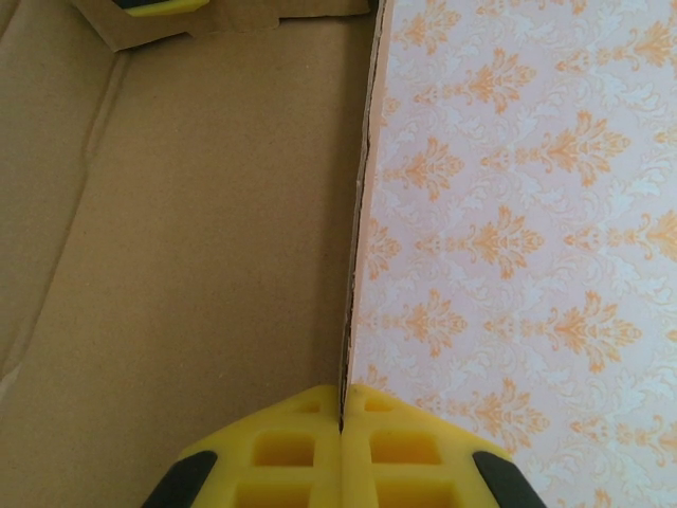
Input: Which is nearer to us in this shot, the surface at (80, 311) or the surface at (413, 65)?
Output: the surface at (80, 311)
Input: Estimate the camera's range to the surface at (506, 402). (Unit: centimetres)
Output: 33.5 cm
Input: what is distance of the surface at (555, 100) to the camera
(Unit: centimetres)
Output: 33.8 cm
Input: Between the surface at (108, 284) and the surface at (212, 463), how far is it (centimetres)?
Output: 12.9 cm
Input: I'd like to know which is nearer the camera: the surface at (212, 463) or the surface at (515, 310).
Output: the surface at (212, 463)
